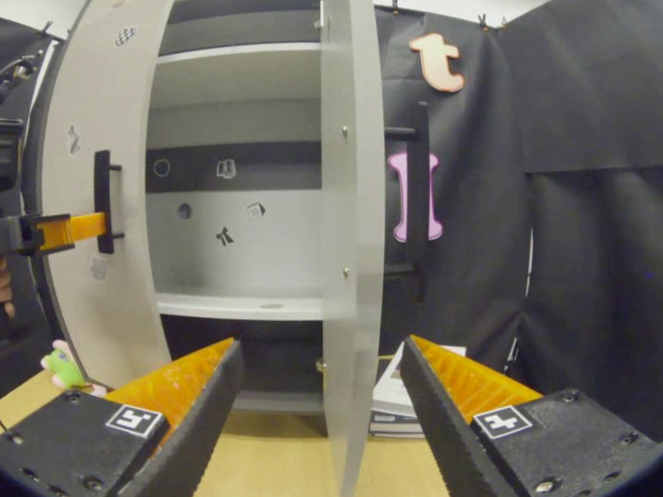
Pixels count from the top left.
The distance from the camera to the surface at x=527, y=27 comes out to 67.9cm.
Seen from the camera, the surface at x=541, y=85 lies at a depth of 73.2cm.
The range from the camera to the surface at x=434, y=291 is 99.6cm.
